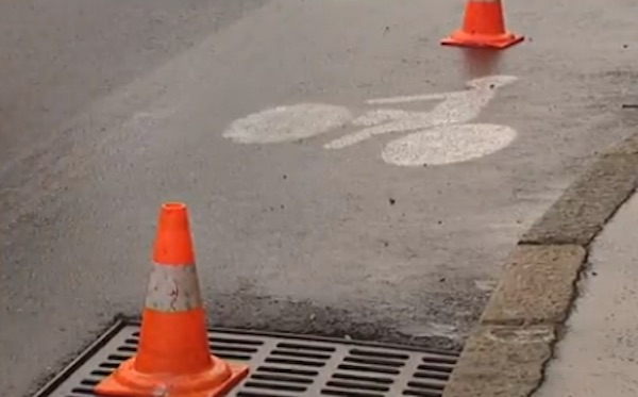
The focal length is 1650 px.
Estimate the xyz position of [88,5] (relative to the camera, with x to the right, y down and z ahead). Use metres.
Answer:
(-1.75, -1.47, 12.54)

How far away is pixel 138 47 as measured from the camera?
430 inches

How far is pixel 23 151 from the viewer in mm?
8289

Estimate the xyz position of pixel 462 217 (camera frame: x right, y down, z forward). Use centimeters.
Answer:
(60, 8, 693)

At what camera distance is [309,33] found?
11.3 m

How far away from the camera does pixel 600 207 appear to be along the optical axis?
262 inches

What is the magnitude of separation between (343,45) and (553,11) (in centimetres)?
194

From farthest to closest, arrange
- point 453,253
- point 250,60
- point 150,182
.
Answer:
point 250,60, point 150,182, point 453,253

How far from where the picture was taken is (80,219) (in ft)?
23.4

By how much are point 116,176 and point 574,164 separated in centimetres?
217

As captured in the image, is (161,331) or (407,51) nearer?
(161,331)

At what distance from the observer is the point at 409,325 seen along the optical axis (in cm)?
573

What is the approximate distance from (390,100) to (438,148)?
1.14 meters

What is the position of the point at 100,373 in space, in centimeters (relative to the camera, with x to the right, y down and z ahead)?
(-72, 57, 539)

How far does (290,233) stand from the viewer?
6809 millimetres

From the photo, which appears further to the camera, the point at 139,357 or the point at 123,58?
the point at 123,58

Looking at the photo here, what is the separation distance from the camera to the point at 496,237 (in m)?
6.61

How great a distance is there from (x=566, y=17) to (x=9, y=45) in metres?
3.89

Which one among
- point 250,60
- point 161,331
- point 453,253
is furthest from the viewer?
point 250,60

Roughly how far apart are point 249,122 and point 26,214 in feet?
6.11

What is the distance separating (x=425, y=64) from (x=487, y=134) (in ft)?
6.25

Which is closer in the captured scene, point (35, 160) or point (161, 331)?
point (161, 331)

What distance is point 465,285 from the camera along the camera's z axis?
20.0ft
